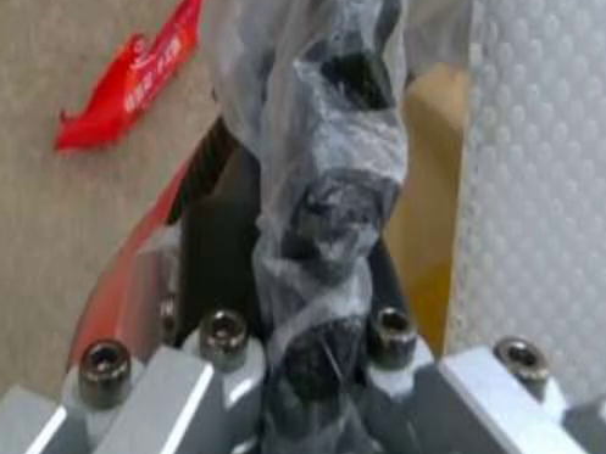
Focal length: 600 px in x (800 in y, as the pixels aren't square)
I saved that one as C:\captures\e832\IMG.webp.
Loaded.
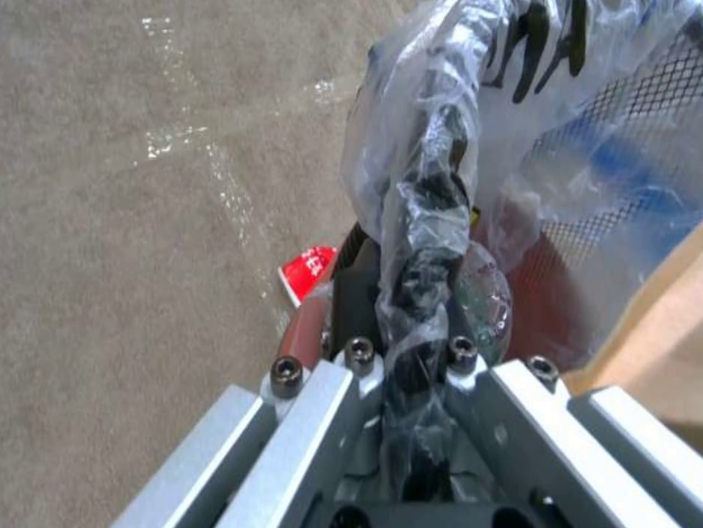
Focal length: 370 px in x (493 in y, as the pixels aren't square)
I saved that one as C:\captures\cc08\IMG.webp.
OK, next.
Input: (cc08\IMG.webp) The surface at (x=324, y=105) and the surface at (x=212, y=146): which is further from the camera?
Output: That would be the surface at (x=324, y=105).
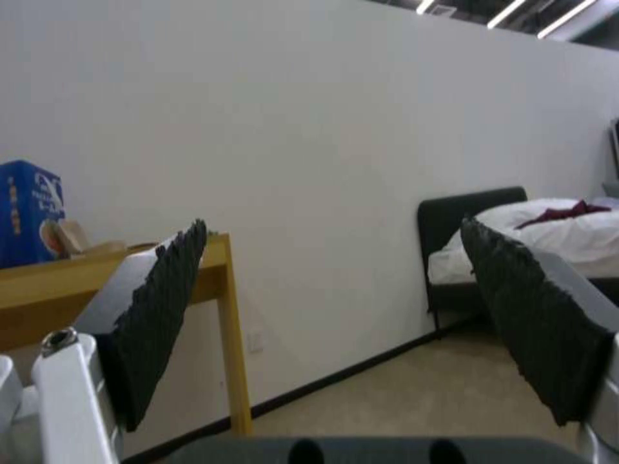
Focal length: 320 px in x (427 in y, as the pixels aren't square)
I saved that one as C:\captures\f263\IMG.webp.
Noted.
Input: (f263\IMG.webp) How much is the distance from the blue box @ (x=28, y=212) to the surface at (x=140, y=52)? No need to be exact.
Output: Roughly 912 millimeters.
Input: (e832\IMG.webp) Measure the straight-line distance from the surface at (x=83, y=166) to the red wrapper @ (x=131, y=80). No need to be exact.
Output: Straight line: 77 millimeters.
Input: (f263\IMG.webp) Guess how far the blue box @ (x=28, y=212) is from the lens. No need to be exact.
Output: Depth: 1150 millimeters.
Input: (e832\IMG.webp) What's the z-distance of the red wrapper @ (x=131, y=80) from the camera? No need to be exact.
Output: The depth is 560 millimeters.
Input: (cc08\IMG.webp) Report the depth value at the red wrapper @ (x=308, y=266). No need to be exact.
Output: Approximately 544 millimeters.
